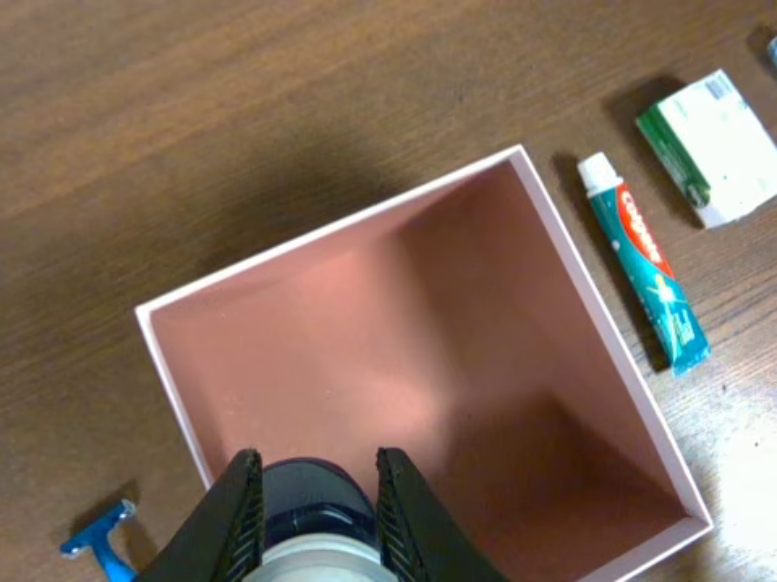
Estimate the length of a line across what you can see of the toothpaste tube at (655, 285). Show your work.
Actual span: about 14.3 cm
Edge pixels: (592, 158), (694, 365)
Span in pixels = sqrt((694 - 592)^2 + (365 - 158)^2) = 231 px
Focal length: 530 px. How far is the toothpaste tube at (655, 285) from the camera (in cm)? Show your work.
Depth = focal length * actual span / span in pixels = 530 * 14.3 / 231 = 32.8 cm
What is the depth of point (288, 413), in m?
0.312
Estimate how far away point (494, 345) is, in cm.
32.3
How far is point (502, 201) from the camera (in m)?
0.276
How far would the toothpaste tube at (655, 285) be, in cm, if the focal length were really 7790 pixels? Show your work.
Depth = focal length * actual span / span in pixels = 7790 * 14.3 / 231 = 482.2 cm
